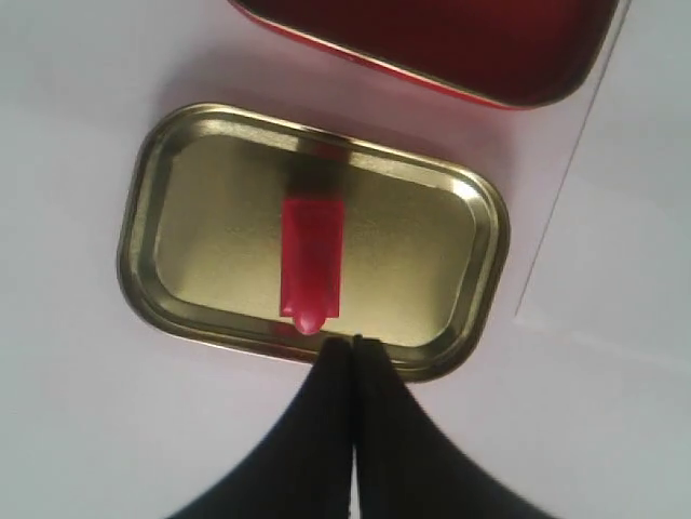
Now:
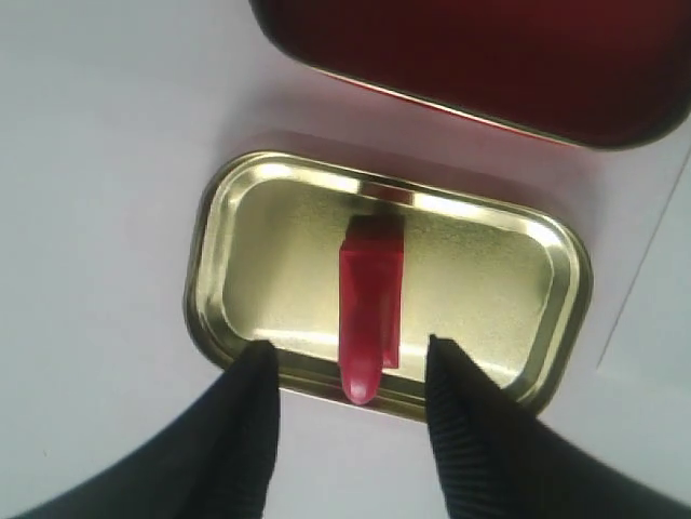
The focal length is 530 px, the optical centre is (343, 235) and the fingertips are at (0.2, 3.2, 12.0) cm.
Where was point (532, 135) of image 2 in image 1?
[459, 93]
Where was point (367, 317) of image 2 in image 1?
[309, 270]
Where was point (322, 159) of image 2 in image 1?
[264, 113]
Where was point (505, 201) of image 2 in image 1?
[433, 157]
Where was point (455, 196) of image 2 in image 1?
[388, 153]
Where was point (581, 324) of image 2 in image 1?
[500, 275]
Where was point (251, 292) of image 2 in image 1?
[187, 250]
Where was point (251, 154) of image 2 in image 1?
[194, 105]
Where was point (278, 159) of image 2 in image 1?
[220, 113]
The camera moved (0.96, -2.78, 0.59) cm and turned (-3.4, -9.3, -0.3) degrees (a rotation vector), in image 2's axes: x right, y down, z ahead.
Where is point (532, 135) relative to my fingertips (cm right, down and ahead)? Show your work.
Same point in image 1: (459, 93)
Lens distortion: small
Corrected for the turn = (459, 93) rotated by (3.4, 9.3, 0.3) degrees = (557, 51)
Disparity in y = 51 − 135 = -84 px
Pixels from centre = 51 − 235 = -184 px
Depth = (focal length × move down − pixels from centre × move ahead) / disparity = (530 × (-2.78) − (-184) × 0.59) / (-84) = (-1473.4 − (-108.56)) / (-84) = -1364.84 / (-84) = 16.2 cm
Right of the camera = (x − centre x) × depth / focal length = (532 − 343) × 16.2 / 530 = 5.8 cm
Down from the camera = (y − centre y) × depth / focal length = (135 − 235) × 16.2 / 530 = -3.1 cm
Offset = (right, down, depth) − fingertips = (5.8, -3.1, 16.2) − (0.2, 3.2, 12.0) = (5.6, -6.3, 4.2) cm
Between the fingers? no
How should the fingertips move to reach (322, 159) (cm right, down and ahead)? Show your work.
Same point in image 1: (264, 113)
Lens distortion: small
Corrected for the turn = (264, 113) rotated by (3.4, 9.3, 0.3) degrees = (351, 81)
Disparity in y = 81 − 159 = -78 px
Pixels from centre = 81 − 235 = -154 px
Depth = (focal length × move down − pixels from centre × move ahead) / disparity = (530 × (-2.78) − (-154) × 0.59) / (-78) = (-1473.4 − (-90.86)) / (-78) = -1382.54 / (-78) = 17.7 cm
Right of the camera = (x − centre x) × depth / focal length = (322 − 343) × 17.7 / 530 = -0.7 cm
Down from the camera = (y − centre y) × depth / focal length = (159 − 235) × 17.7 / 530 = -2.5 cm
Offset = (right, down, depth) − fingertips = (-0.7, -2.5, 17.7) − (0.2, 3.2, 12.0) = (-0.9, -5.7, 5.7) cm
Between the fingers? no
